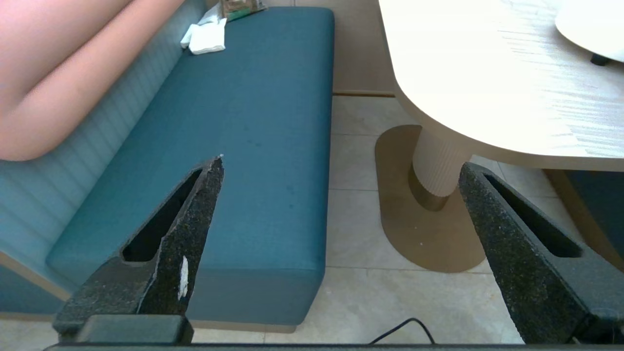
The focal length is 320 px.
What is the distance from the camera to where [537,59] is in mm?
458

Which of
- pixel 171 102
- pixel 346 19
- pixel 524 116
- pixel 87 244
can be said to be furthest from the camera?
pixel 346 19

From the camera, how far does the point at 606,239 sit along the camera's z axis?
930 mm

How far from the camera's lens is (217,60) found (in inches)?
40.86

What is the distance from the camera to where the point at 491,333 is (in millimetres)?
823

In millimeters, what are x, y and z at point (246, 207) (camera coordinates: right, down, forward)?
(-131, 54, 631)

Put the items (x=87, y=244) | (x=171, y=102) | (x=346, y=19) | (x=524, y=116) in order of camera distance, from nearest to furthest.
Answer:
(x=524, y=116)
(x=87, y=244)
(x=171, y=102)
(x=346, y=19)

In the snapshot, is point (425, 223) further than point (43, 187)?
Yes

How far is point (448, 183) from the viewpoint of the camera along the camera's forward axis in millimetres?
954

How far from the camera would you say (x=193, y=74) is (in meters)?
0.987

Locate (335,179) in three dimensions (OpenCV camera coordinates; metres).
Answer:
(0.083, -0.004, 1.186)

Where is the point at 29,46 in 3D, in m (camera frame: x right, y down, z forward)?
(-0.489, -0.231, 0.541)

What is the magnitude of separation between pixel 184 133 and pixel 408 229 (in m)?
0.728

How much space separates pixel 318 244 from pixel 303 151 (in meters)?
0.241

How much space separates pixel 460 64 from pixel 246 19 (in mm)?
1015

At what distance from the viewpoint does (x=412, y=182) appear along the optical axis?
110.5cm

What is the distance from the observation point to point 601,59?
438 millimetres

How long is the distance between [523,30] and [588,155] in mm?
298

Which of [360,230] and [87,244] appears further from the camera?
[360,230]

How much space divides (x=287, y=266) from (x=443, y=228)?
66.1 centimetres

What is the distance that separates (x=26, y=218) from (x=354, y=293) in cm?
77.6

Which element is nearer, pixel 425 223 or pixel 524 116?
pixel 524 116

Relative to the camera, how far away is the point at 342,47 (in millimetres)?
1380
